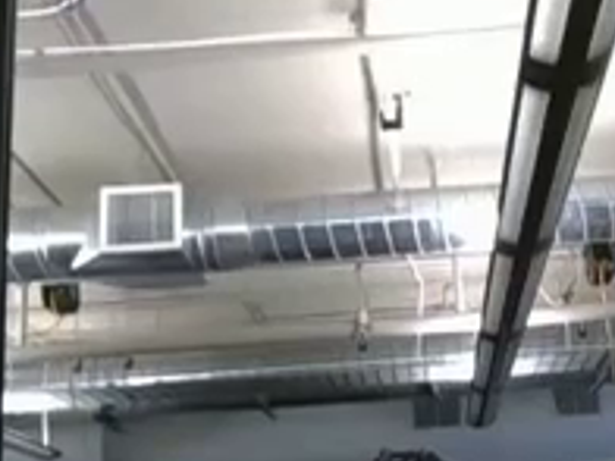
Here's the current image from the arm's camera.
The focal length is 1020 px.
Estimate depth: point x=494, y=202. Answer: Estimated at 397.0 centimeters.
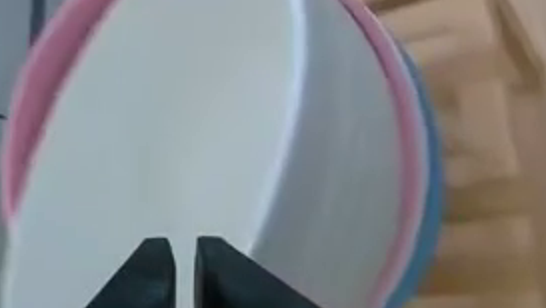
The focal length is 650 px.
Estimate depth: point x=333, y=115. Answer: Estimated at 15.0 centimeters.
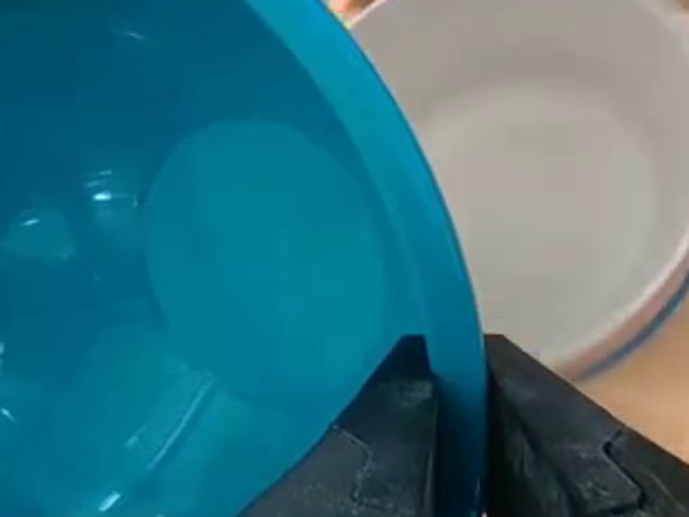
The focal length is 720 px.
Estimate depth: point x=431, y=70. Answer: Estimated at 31.7 centimeters.
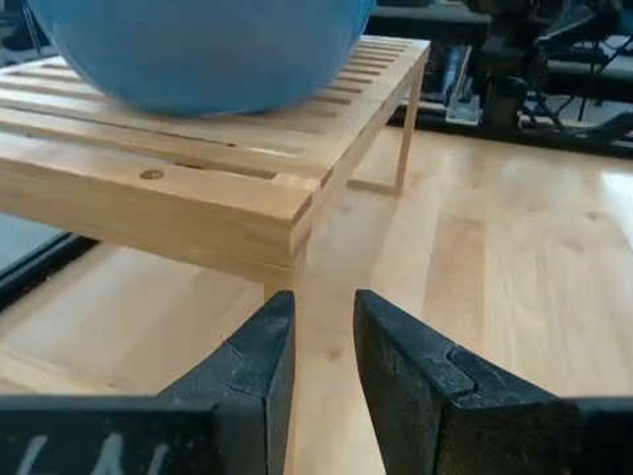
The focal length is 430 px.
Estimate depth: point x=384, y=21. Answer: Estimated at 103.6 centimeters.
